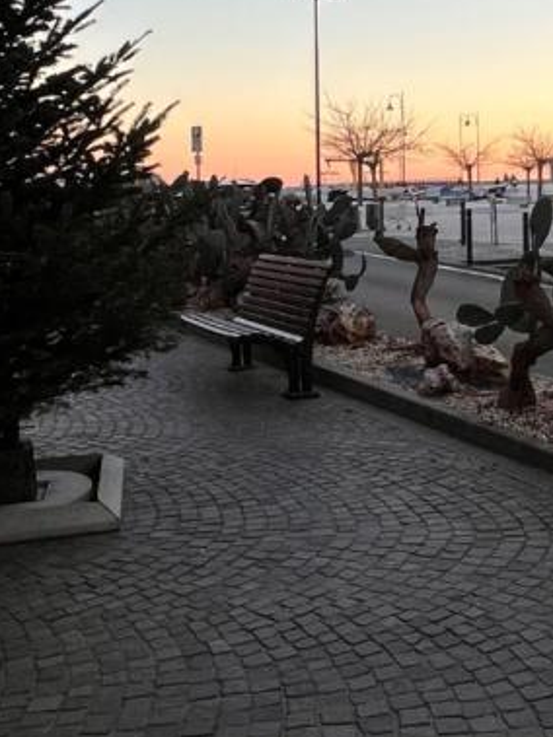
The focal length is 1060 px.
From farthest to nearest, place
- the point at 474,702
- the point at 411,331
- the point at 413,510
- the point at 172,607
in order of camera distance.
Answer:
the point at 411,331 → the point at 413,510 → the point at 172,607 → the point at 474,702

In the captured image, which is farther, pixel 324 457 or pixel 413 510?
pixel 324 457

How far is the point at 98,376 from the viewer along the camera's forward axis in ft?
18.6

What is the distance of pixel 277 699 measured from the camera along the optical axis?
3.71 meters

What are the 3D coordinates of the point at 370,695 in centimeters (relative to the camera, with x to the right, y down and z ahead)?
(32, 104, 369)

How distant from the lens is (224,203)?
46.8 ft

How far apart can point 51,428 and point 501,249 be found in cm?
1986

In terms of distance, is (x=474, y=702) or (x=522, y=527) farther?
(x=522, y=527)

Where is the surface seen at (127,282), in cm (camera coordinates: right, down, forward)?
(-73, -44, 540)

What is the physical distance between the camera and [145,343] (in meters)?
5.63

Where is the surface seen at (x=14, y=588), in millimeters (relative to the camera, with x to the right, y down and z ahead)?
(-1072, 885, 4872)

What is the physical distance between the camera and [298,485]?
6.20 m

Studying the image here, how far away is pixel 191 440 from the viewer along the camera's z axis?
7417mm

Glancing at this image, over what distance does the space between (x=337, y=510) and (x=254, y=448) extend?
1512 millimetres

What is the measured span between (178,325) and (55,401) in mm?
7118

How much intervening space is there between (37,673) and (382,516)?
2.05m

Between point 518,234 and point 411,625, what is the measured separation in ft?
100

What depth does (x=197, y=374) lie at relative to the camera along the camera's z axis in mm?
10075

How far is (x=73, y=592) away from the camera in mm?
4787

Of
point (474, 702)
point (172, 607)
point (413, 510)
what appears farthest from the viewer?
point (413, 510)

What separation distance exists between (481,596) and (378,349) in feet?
19.5

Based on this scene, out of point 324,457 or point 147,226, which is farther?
point 324,457

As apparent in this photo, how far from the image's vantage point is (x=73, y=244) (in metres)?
5.12
